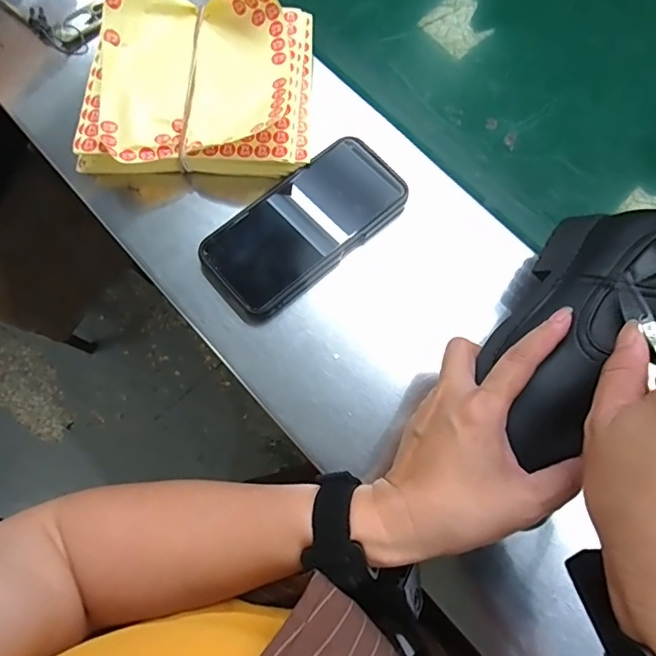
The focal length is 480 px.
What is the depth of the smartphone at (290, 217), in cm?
38.8
